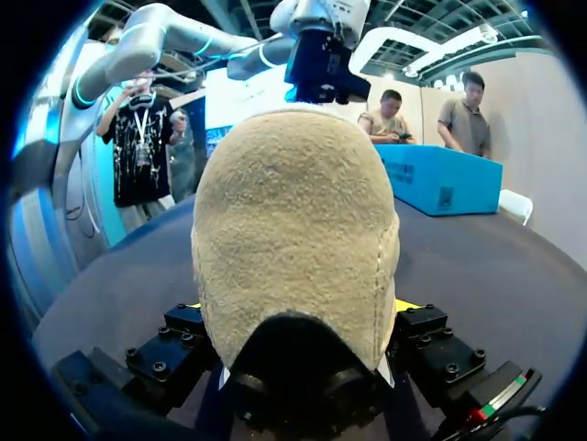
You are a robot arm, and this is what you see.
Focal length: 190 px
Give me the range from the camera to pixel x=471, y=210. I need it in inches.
13.3 in
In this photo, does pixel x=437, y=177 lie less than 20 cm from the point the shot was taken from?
no
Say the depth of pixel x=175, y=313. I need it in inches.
2.7 in
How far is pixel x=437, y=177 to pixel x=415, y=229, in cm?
12.9 cm
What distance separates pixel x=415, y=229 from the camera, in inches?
11.0 in
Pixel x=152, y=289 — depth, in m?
0.150 m
